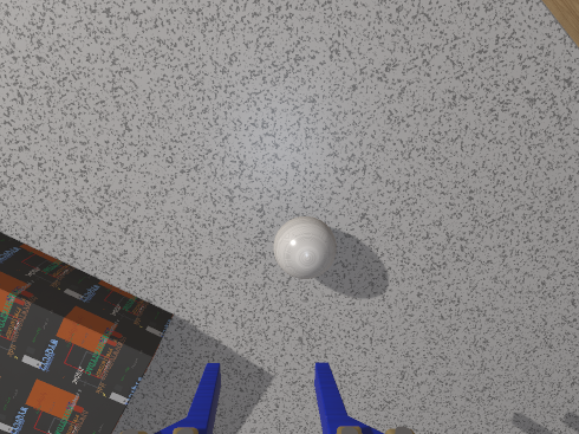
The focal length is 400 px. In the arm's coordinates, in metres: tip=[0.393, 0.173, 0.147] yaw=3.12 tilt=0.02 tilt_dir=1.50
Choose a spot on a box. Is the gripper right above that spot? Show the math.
Box: pixel (7, 379)
Going straight down, the gripper lands at: (268, 244)
Error right in the picture ≈ -0.167 m
Error up in the picture ≈ -0.072 m
Picture right, in the arm's axes = (cos(yaw), sin(yaw)) = (cos(3.12), sin(3.12)) = (-1.000, 0.022)
Picture up, in the arm's axes = (-sin(yaw), cos(yaw)) = (-0.022, -1.000)
Move = error right * picture right + error up * picture up = -0.167 * (-1.000, 0.022) + (-0.072) * (-0.022, -1.000) = (0.169, 0.068) m
New position = tip + move = (0.393, 0.173) + (0.169, 0.068) = (0.562, 0.241) m
Length of the move = sqrt(0.169^2 + 0.068^2) = 0.182 m
Lined up (within 0.02 m)? 0.182 >= 0.02, so no
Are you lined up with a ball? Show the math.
Ball: pixel (305, 247)
Going straight down, the gripper lands at: (268, 244)
Error right in the picture ≈ 0.023 m
Error up in the picture ≈ 0.011 m
Picture right, in the arm's axes = (cos(yaw), sin(yaw)) = (cos(3.12), sin(3.12)) = (-1.000, 0.022)
Picture up, in the arm's axes = (-sin(yaw), cos(yaw)) = (-0.022, -1.000)
Move = error right * picture right + error up * picture up = 0.023 * (-1.000, 0.022) + 0.011 * (-0.022, -1.000) = (-0.023, -0.010) m
New position = tip + move = (0.393, 0.173) + (-0.023, -0.010) = (0.370, 0.163) m
Length of the move = sqrt((-0.023)^2 + (-0.010)^2) = 0.025 m
Lined up (within 0.02 m)? 0.025 >= 0.02, so no
